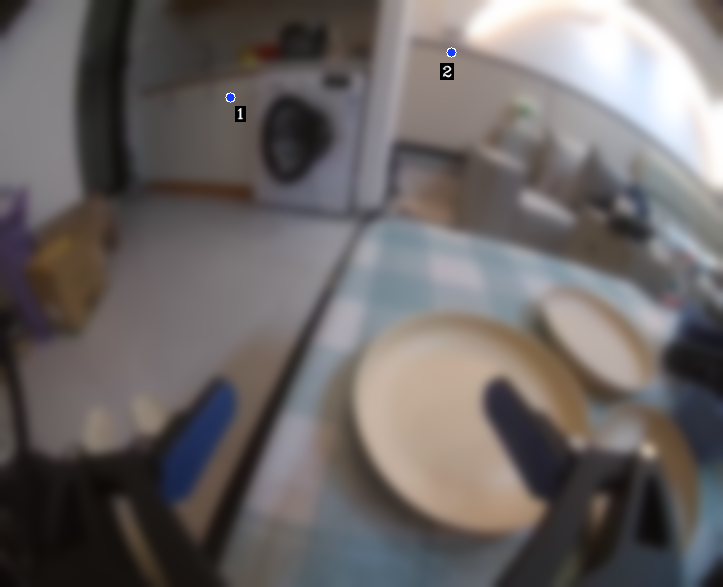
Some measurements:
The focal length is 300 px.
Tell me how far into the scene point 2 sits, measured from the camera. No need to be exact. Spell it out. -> One hundred forty-one centimetres.
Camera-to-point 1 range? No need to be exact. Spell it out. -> One hundred forty-one centimetres.
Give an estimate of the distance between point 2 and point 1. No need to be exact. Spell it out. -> One hundred forty-six centimetres.
